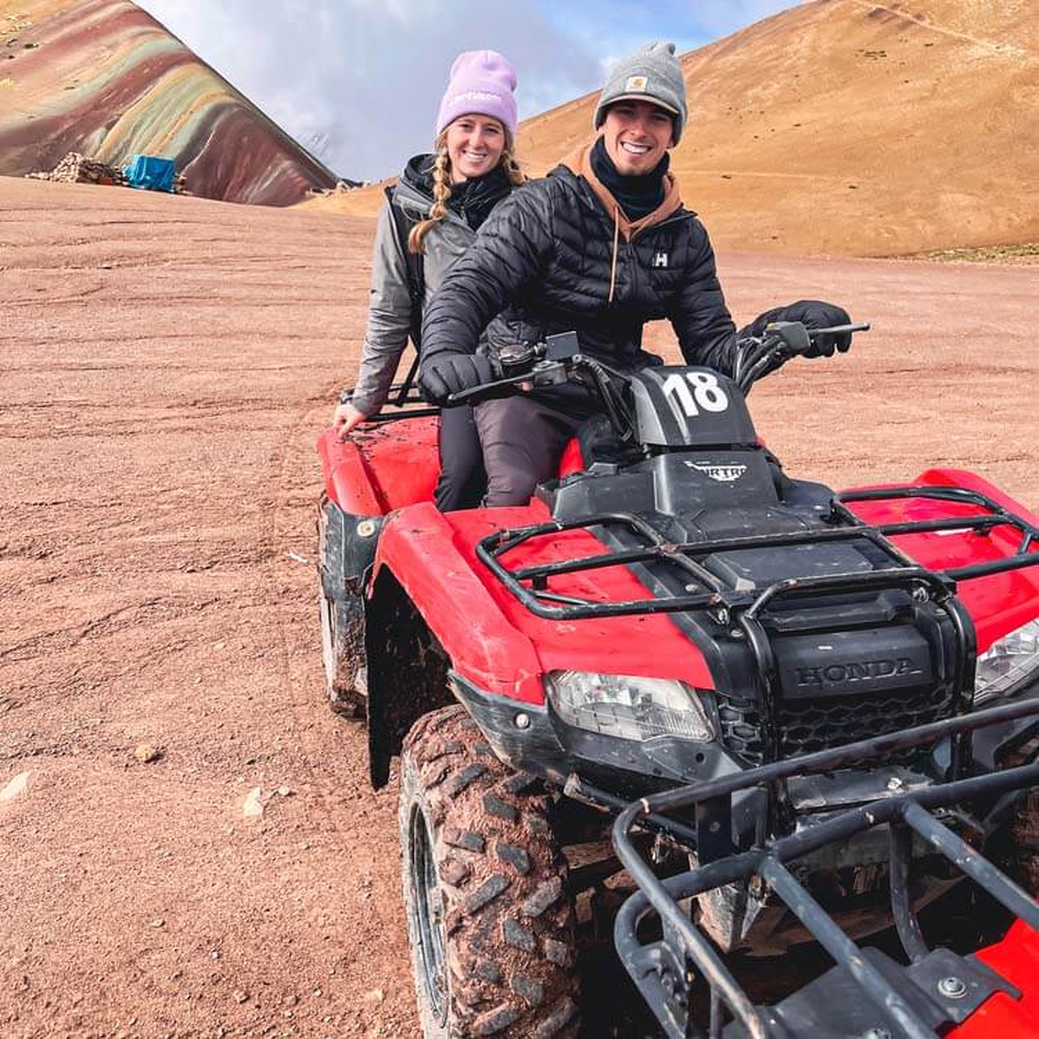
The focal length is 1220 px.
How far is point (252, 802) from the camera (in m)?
3.912
